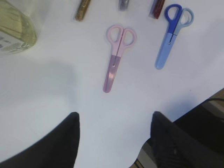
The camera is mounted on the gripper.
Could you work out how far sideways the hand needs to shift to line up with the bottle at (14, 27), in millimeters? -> 125 millimeters left.
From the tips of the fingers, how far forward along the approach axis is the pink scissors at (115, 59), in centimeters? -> 19.9 centimeters.
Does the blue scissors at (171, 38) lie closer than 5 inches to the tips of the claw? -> No.
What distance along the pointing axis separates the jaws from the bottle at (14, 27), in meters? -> 0.123 meters.
